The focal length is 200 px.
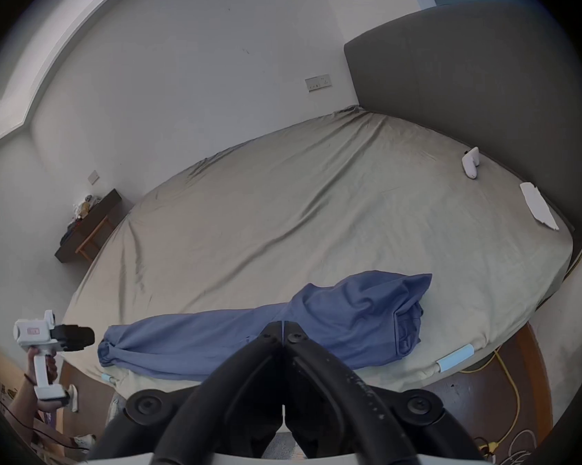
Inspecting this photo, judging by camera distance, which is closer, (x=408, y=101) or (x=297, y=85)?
(x=408, y=101)

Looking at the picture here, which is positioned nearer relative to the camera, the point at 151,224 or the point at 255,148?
the point at 151,224

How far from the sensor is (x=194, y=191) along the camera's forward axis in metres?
0.86

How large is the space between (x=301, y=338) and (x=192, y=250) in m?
0.48

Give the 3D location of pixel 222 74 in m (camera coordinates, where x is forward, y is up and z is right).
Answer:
(1.004, 1.095, -0.457)

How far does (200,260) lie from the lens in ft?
1.43

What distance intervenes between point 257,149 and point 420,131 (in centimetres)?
82.9

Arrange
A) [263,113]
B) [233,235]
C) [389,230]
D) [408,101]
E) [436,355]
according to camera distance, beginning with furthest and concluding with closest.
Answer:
[263,113] > [408,101] > [233,235] > [389,230] > [436,355]

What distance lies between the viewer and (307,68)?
104.1 cm

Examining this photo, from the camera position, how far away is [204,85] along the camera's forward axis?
1030 millimetres

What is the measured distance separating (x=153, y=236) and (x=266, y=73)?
4.037ft

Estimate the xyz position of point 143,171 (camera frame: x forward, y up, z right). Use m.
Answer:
(1.335, 0.545, -1.279)

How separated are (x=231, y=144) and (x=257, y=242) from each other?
120.9cm

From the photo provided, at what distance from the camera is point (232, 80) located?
41.18 inches

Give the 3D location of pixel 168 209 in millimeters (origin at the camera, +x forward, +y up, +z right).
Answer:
(837, 119, -603)

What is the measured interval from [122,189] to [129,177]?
173 mm

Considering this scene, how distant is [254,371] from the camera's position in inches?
2.40

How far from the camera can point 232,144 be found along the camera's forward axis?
4.407ft

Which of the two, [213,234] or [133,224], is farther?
[133,224]

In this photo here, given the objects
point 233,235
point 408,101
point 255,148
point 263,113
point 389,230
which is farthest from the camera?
point 263,113

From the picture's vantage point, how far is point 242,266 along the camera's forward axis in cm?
37.9

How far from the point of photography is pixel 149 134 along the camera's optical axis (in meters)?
1.16

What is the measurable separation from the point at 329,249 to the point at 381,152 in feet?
1.42
